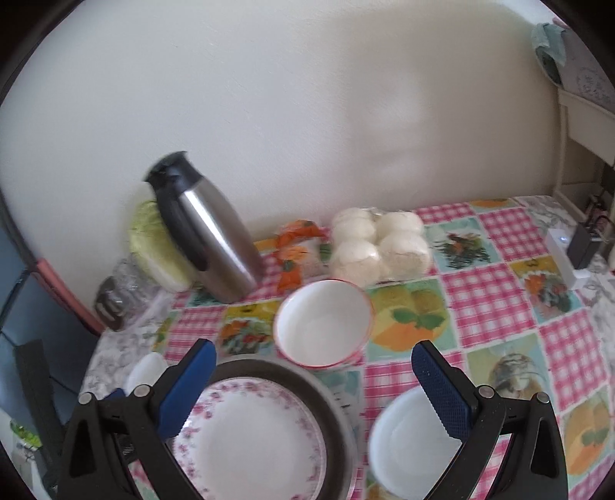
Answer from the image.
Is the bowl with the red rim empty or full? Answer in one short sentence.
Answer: The bowl with the red rim is empty.
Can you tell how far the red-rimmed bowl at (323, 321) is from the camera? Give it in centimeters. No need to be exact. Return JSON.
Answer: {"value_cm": 31}
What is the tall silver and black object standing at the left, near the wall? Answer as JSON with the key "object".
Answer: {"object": "thermos flask"}
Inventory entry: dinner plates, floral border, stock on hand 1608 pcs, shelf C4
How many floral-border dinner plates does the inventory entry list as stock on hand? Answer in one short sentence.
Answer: The entry lists 1608 pcs in stock.
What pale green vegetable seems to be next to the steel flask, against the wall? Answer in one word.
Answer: Cabbage
